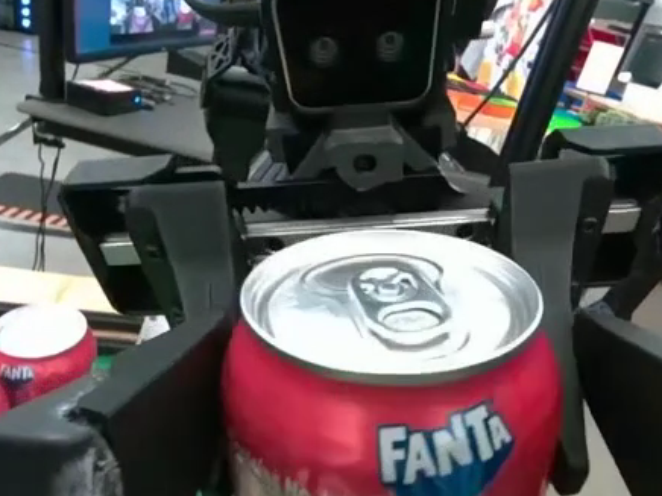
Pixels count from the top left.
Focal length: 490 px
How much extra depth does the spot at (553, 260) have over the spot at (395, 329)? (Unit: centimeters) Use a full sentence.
Relative to the spot at (395, 329), the spot at (553, 260) is further back by 3.8 cm.
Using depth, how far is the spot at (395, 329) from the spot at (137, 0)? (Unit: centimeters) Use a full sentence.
Taking depth into account, the spot at (395, 329) and the spot at (137, 0) are 125.1 cm apart.
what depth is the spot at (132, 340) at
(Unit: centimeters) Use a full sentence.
The camera's distance to the spot at (132, 340) comes out to 70.8 cm.
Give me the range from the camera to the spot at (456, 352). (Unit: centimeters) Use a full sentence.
From where the picture was taken, the spot at (456, 352) is about 7.5 cm away.
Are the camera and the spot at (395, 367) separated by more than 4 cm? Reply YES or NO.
YES.
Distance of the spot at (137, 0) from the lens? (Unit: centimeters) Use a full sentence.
The estimated depth of the spot at (137, 0) from the camera is 110.6 cm.
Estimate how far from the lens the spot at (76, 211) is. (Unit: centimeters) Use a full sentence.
The estimated depth of the spot at (76, 211) from the camera is 14.4 cm.
